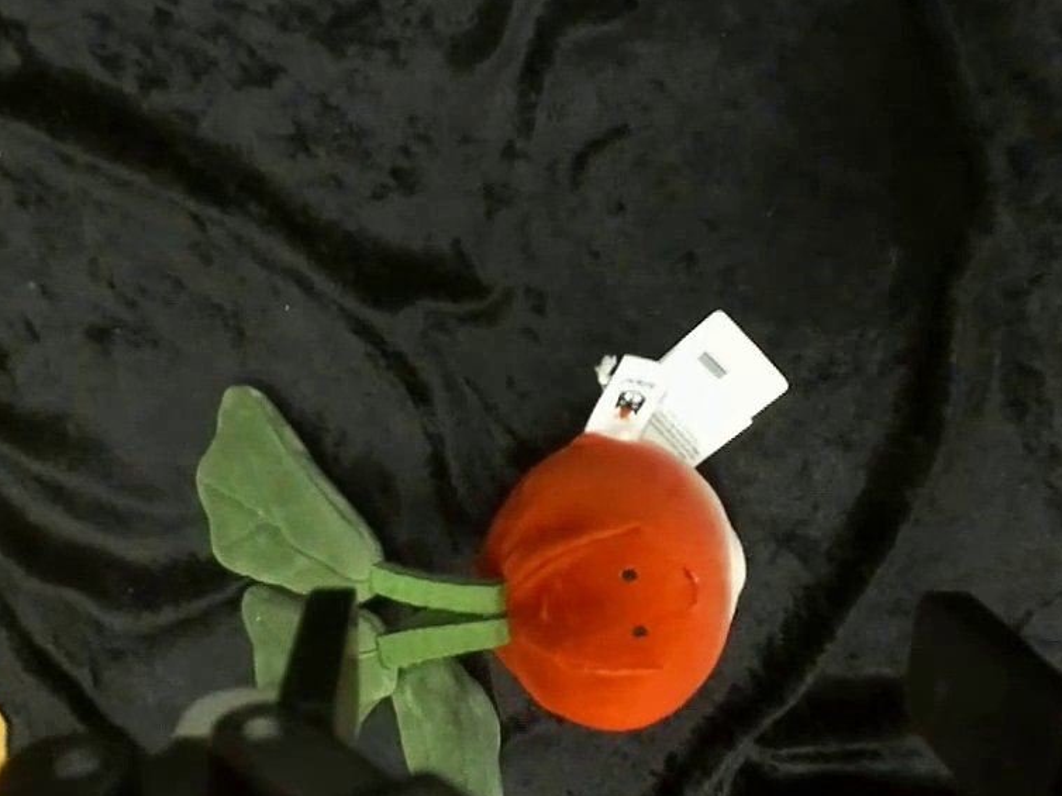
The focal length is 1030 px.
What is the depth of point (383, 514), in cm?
34.2
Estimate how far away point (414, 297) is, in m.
0.310
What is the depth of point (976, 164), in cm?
27.8
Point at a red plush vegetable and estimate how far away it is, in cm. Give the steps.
Location: (616, 595)
Opposite edges: (566, 721), (652, 444)
Size in pixels = sqrt((652 - 566)^2 + (721 - 444)^2) = 290 px
Actual size ≈ 8.2 cm
Distance from the camera = focal length * actual size / size in pixels = 1030 * 8.2 / 290 = 29.1 cm
